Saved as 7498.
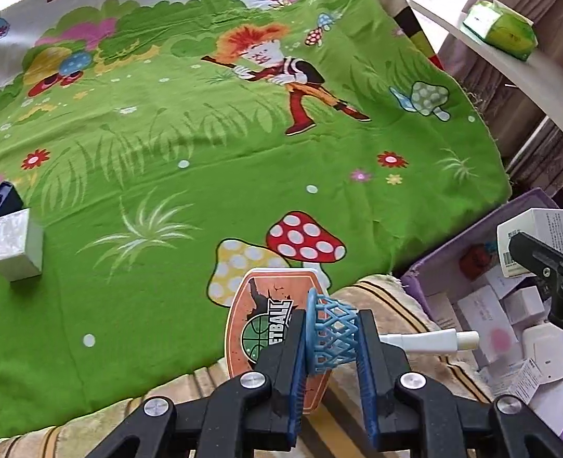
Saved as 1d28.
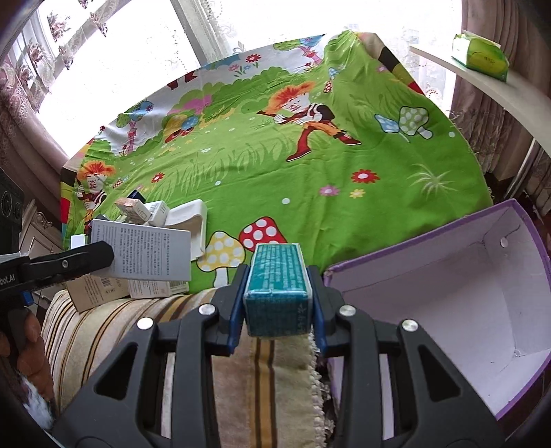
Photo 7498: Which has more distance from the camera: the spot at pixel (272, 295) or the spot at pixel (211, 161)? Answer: spot at pixel (211, 161)
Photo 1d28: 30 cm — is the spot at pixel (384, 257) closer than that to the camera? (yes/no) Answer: yes
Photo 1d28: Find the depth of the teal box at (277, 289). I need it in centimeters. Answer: 8.9
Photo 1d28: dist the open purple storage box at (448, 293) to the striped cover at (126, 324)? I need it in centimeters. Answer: 36.5
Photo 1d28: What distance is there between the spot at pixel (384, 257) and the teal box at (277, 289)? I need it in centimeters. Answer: 14.6
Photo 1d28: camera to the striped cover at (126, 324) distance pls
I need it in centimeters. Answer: 13.9
